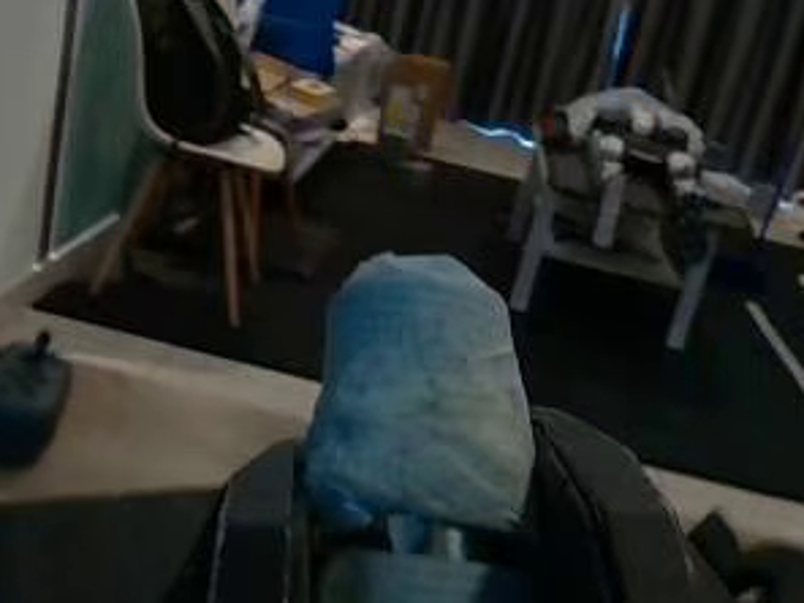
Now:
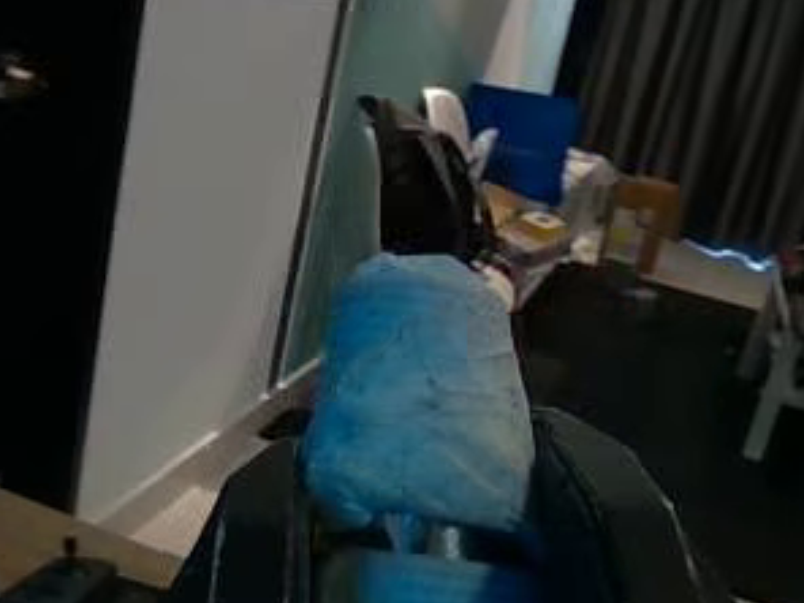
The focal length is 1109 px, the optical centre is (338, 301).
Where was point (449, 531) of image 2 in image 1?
moved
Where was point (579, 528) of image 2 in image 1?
on the gripper
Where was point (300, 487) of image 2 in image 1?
on the gripper
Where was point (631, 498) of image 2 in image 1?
on the gripper
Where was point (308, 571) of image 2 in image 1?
on the gripper
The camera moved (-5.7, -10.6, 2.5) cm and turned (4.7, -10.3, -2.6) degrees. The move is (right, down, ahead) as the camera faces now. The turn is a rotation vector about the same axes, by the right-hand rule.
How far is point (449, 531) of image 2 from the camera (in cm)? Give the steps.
Same point in image 1: it moved, so can't triangulate
Depth by eye: about 9.3 cm
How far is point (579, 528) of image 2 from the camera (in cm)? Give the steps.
Same point in image 1: it moves with the camera, so can't triangulate
Depth by eye: about 8.7 cm
